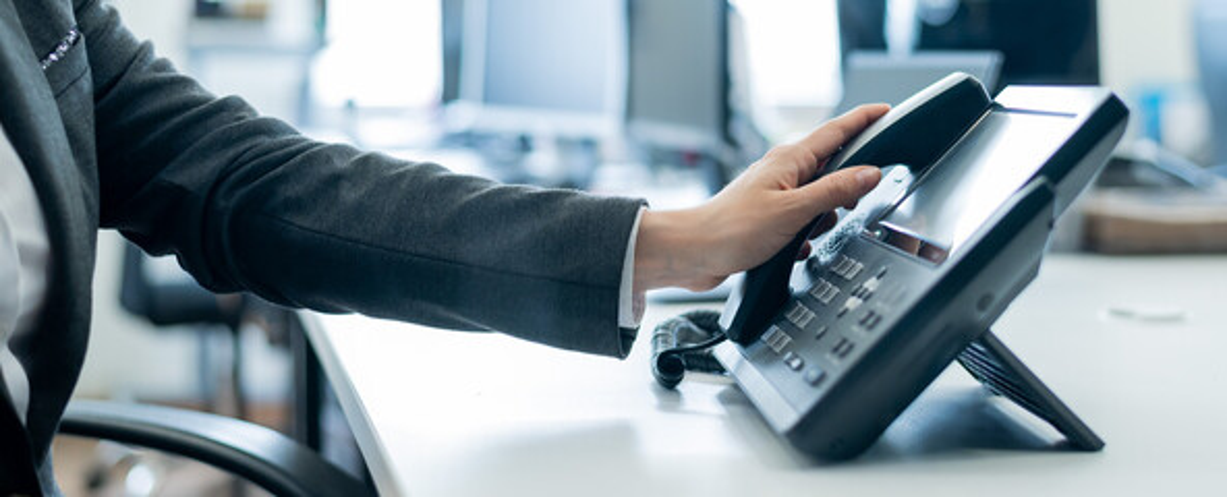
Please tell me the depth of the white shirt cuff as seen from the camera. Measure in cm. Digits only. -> 91
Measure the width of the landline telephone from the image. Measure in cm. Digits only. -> 18
